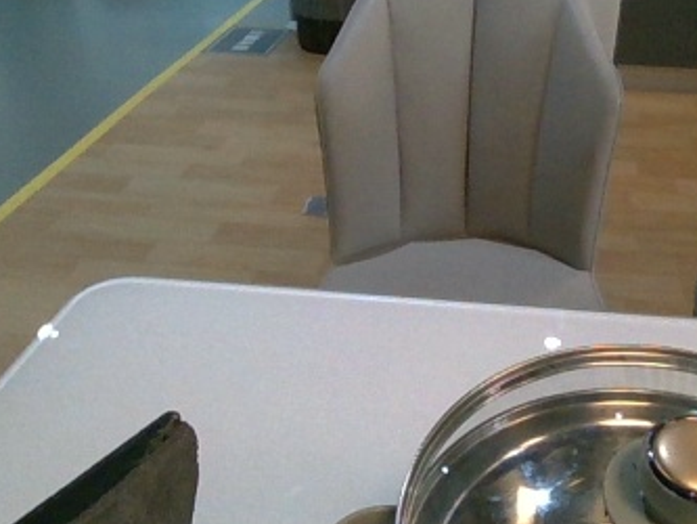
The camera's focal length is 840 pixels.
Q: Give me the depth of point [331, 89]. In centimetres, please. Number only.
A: 133.4
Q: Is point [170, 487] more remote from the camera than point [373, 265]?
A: No.
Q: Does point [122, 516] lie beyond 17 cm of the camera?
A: No.
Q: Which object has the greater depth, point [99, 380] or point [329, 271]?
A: point [329, 271]
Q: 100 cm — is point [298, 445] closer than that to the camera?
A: Yes.
